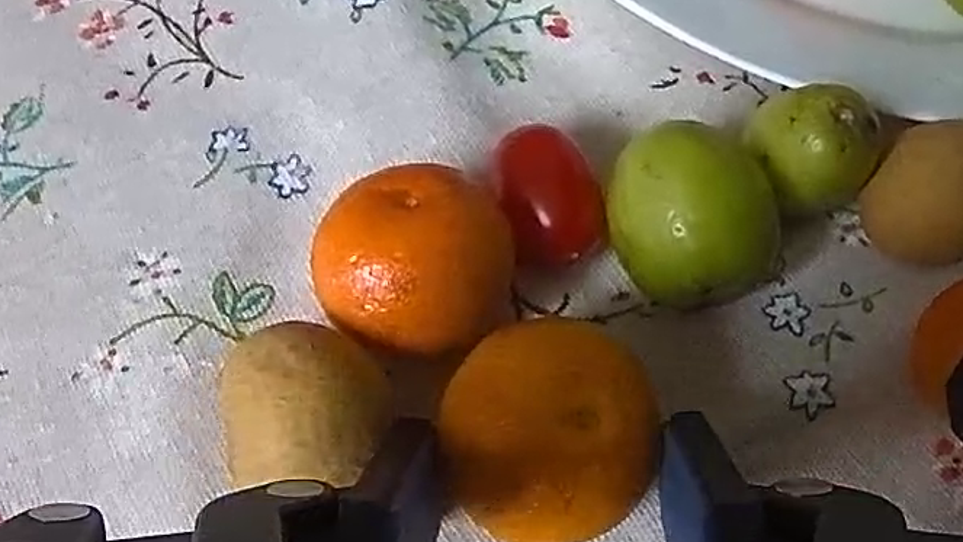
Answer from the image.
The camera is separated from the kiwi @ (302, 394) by 6.1 inches.
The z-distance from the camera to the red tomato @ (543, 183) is 7.5 inches.
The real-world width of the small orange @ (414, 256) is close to 1.3 inches.
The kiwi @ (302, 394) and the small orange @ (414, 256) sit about 1.1 inches from each other.
